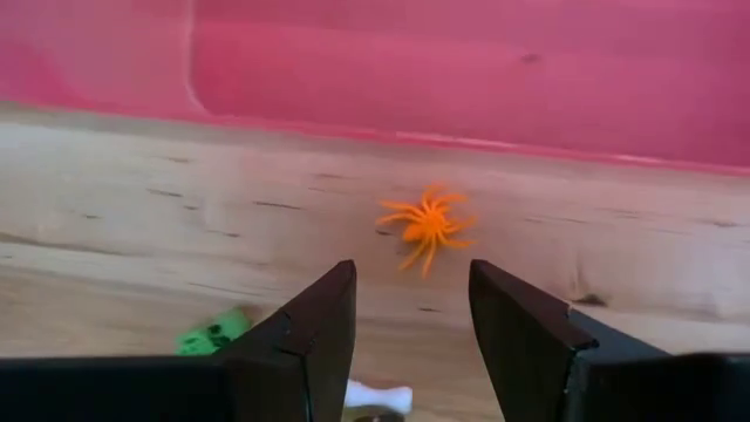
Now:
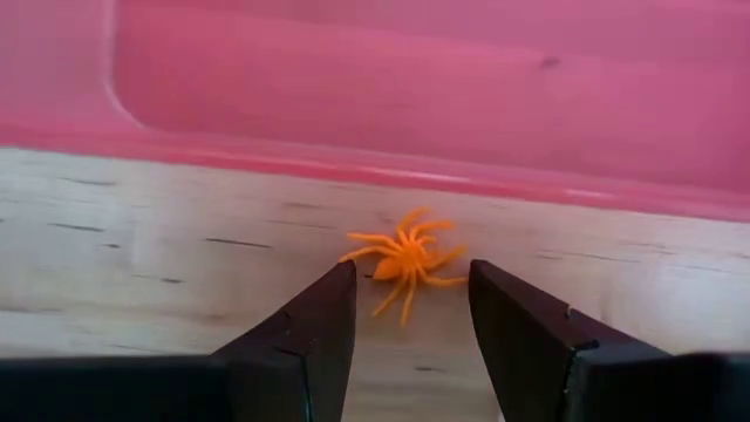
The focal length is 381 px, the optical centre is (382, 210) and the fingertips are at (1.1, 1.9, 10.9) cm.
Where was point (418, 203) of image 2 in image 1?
[437, 175]
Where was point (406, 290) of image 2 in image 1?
[428, 250]
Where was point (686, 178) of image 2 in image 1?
[660, 150]
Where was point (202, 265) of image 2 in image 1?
[261, 224]
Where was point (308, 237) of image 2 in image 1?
[348, 203]
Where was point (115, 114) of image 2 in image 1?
[188, 102]
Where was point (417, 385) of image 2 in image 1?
[436, 327]
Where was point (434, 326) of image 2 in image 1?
[451, 279]
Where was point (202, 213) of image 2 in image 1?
[259, 183]
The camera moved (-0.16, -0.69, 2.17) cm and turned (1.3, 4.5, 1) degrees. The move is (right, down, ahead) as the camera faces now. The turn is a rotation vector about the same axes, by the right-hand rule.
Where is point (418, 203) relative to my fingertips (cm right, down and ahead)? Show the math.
Same point in image 1: (437, 175)
Lens distortion: small
With the camera's turn undone = (437, 175) rotated by (-1.3, -4.5, -1) degrees = (406, 183)
Parallax in y = 183 - 203 = -20 px
Pixels from centre = 183 - 210 = -27 px
Depth = (focal length * move down - pixels from centre * move ahead) / parallax = (381 * (-0.69) - (-27) * 2.17) / (-20) = (-262.89 - (-58.59)) / (-20) = -204.3 / (-20) = 10.2 cm
Right of the camera = (x - centre x) * depth / focal length = (418 - 382) * 10.2 / 381 = 1.0 cm
Down from the camera = (y - centre y) * depth / focal length = (203 - 210) * 10.2 / 381 = -0.2 cm
From the fingertips = (right, down, depth) - fingertips = (1.0, -0.2, 10.2) - (1.1, 1.9, 10.9) = (-0.1, -2.1, -0.7) cm
Would the fingertips close on that exact spot? no
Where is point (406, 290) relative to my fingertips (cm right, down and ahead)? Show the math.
Same point in image 1: (428, 250)
Lens distortion: small
With the camera's turn undone = (428, 250) rotated by (-1.3, -4.5, -1) degrees = (399, 258)
Parallax in y = 258 - 290 = -32 px
Pixels from centre = 258 - 210 = 48 px
Depth = (focal length * move down - pixels from centre * move ahead) / parallax = (381 * (-0.69) - 48 * 2.17) / (-32) = (-262.89 - 104.16) / (-32) = -367.05 / (-32) = 11.5 cm
Right of the camera = (x - centre x) * depth / focal length = (406 - 382) * 11.5 / 381 = 0.7 cm
Down from the camera = (y - centre y) * depth / focal length = (290 - 210) * 11.5 / 381 = 2.4 cm
From the fingertips = (right, down, depth) - fingertips = (0.7, 2.4, 11.5) - (1.1, 1.9, 10.9) = (-0.4, 0.5, 0.6) cm
Would the fingertips close on that exact spot? yes
